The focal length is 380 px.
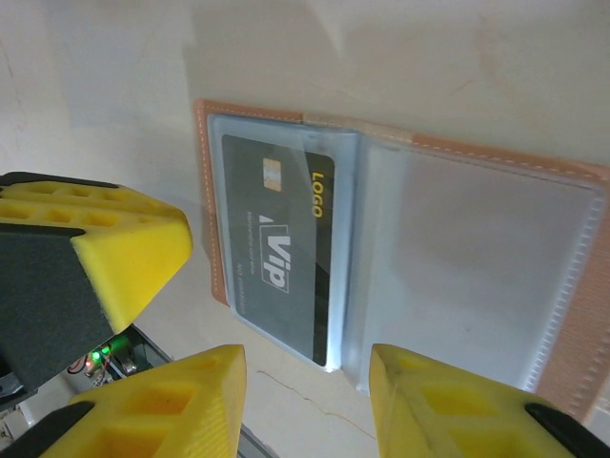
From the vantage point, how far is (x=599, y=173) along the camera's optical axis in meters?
0.082

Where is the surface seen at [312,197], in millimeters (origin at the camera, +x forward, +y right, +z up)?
(125, 3, 11)

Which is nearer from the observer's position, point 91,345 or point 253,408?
point 91,345

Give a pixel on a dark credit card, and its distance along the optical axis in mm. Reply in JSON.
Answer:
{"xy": [276, 258], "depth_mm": 148}

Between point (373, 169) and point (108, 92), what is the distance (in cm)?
18.1

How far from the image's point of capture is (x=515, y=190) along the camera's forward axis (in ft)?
0.310

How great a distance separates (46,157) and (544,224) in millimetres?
390

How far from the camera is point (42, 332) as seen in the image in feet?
0.378

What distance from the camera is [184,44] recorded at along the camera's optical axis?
160 mm

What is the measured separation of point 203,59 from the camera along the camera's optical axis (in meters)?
0.155

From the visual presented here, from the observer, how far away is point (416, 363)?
8.0 centimetres

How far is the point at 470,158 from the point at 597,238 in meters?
0.034

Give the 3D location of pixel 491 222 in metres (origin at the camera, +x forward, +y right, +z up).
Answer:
(0.101, 0.051, 0.002)

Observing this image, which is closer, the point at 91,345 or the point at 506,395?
the point at 506,395

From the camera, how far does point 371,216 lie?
0.118 m

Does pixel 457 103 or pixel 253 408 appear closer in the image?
pixel 457 103

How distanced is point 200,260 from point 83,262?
103mm

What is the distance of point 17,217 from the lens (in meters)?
0.118
